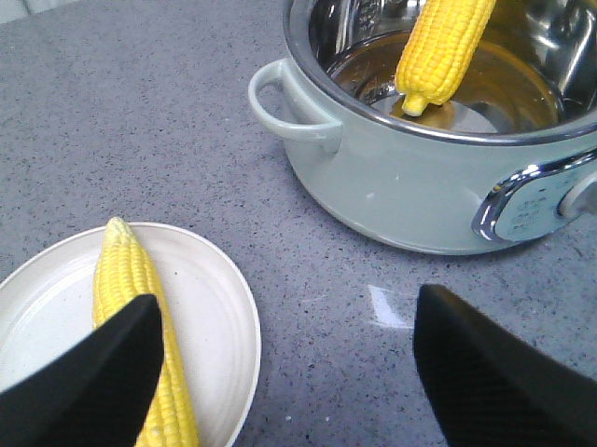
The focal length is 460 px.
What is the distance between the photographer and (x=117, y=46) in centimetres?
50.4

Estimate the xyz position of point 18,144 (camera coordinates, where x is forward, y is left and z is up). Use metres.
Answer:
(0.422, 0.245, 0.056)

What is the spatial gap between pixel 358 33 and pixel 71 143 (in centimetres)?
27.5

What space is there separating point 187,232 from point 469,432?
0.271m

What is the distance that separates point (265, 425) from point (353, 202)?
14.8 cm

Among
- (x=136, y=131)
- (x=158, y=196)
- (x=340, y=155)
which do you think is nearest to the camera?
(x=340, y=155)

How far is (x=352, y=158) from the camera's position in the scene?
10.84 inches

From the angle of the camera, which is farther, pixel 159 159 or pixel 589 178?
pixel 159 159

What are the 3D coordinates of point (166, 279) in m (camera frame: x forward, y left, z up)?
(0.325, 0.084, -0.053)

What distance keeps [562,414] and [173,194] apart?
34.6 centimetres

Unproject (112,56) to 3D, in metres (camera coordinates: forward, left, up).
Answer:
(0.493, 0.186, 0.160)

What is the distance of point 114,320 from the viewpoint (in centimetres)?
10.0

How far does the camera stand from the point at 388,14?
1.306 ft

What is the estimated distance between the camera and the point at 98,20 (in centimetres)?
53.3

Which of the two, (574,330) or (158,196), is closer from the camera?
(574,330)

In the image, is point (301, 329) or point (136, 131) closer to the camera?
point (301, 329)

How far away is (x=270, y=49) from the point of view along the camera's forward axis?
1.603 ft

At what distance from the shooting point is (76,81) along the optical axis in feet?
1.545

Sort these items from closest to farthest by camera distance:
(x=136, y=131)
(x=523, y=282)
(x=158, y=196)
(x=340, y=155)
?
(x=340, y=155)
(x=523, y=282)
(x=158, y=196)
(x=136, y=131)

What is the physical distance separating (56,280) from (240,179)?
15.7cm

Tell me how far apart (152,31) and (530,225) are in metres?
0.437

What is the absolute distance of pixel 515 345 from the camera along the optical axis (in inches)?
3.32

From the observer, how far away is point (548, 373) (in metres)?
0.075
